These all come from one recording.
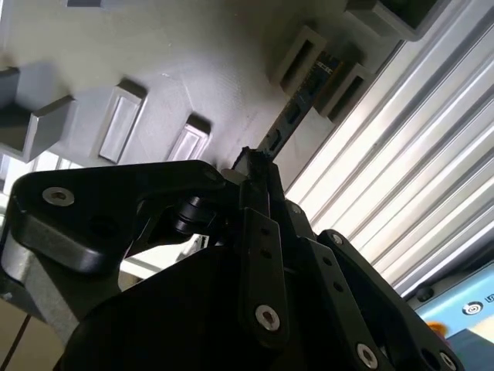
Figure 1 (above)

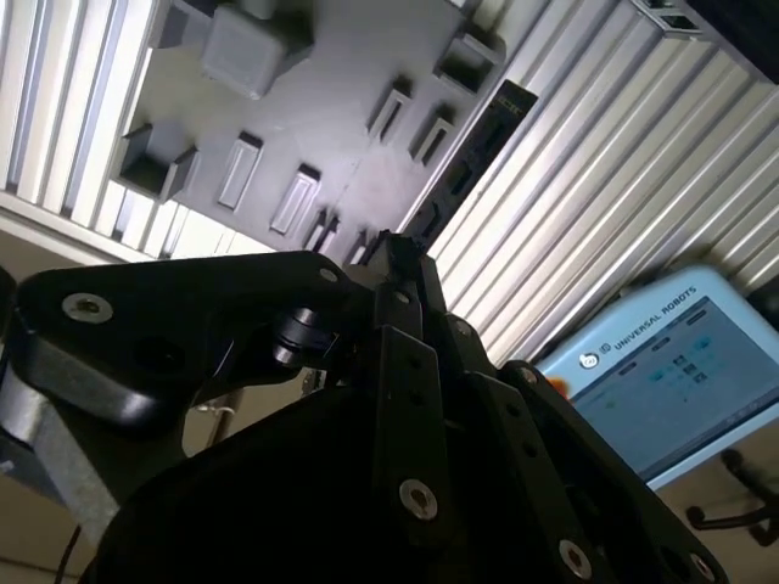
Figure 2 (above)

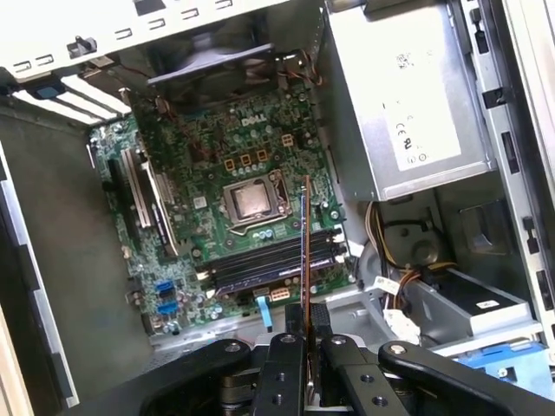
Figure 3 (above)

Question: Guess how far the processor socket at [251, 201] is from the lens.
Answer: about 0.371 metres

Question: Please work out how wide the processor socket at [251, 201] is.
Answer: about 0.068 metres

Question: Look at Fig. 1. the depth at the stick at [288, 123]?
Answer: about 0.154 metres

